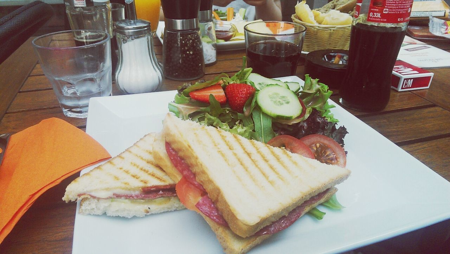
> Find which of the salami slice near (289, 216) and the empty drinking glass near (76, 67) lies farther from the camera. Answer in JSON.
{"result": "empty drinking glass"}
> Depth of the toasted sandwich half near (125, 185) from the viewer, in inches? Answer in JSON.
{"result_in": 12}
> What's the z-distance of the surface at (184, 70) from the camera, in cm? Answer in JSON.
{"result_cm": 51}
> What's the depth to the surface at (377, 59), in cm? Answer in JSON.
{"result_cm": 42}
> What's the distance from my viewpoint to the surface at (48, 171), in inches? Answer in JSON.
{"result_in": 12}
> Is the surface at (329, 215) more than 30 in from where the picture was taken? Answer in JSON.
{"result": false}
